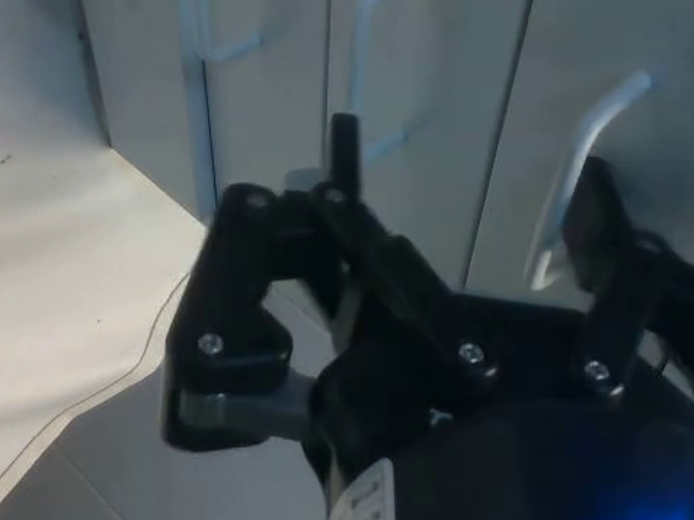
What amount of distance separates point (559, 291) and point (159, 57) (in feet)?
0.697

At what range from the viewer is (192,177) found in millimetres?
439

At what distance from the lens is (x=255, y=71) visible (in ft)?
1.193

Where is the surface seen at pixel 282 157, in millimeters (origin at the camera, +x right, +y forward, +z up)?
(-28, 384, 44)

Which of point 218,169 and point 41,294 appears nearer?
point 218,169

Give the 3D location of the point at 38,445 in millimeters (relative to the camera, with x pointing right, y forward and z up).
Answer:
(-216, 619, -130)

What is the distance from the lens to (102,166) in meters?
0.520

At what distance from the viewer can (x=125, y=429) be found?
51.70 inches

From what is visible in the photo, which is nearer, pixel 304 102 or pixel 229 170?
pixel 304 102

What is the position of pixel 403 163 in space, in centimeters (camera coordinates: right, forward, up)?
(2.1, 32.1, 3.5)

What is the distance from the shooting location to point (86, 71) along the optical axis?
474 millimetres

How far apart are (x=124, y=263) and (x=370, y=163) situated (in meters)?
0.295

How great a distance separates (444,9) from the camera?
0.879 feet

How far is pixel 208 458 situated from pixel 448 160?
1030 mm

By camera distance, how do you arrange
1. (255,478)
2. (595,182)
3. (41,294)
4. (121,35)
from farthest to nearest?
(255,478), (41,294), (121,35), (595,182)

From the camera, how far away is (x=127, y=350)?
0.620 m

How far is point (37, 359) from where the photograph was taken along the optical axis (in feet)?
1.870

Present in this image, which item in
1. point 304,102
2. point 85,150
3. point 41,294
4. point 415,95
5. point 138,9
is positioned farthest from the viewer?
point 41,294

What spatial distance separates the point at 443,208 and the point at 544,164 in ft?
0.178

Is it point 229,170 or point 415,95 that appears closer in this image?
point 415,95

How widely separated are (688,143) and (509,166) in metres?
0.063

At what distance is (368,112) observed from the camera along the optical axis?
1.051 feet
